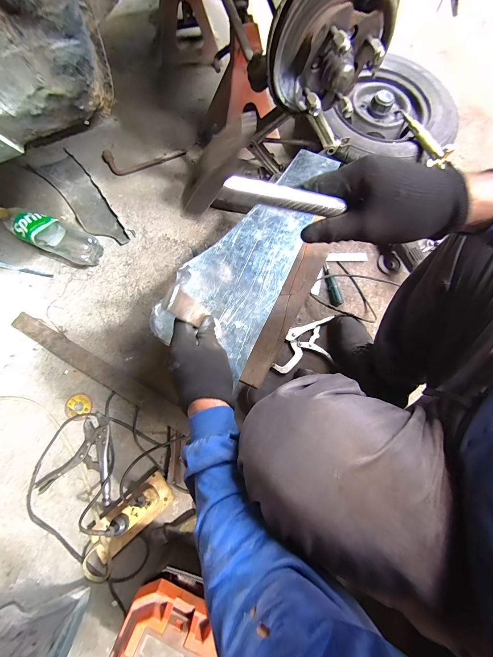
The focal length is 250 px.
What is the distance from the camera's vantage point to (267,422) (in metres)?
0.24

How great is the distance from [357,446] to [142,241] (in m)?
0.84

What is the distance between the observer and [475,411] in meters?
0.29

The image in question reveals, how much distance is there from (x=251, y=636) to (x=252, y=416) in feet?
0.52

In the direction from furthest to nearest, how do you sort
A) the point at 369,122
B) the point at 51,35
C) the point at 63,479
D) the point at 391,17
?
1. the point at 369,122
2. the point at 63,479
3. the point at 391,17
4. the point at 51,35

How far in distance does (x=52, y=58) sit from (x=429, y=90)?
3.844 feet

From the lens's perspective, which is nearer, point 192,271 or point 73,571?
point 192,271

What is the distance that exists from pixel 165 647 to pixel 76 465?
42.2 centimetres

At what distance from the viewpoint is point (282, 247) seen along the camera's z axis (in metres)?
0.49

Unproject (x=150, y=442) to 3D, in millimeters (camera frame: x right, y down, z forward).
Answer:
(-253, 301, 664)

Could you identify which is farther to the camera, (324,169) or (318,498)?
(324,169)

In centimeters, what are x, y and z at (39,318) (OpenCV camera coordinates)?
(-60.9, -2.8, 73.7)

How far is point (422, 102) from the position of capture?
88.7 centimetres

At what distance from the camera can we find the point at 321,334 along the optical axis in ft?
2.54

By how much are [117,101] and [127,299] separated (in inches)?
33.13

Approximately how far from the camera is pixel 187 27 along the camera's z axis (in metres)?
1.00

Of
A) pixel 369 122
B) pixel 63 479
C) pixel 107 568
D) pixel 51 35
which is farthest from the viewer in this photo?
pixel 369 122

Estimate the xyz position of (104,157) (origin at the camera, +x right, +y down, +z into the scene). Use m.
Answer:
(-0.495, -0.598, 0.878)

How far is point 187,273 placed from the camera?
0.48 metres

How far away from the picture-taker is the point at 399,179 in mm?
240

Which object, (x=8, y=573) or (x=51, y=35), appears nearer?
(x=51, y=35)

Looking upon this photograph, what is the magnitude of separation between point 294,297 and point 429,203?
26.6 centimetres

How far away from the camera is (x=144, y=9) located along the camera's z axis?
112.4cm
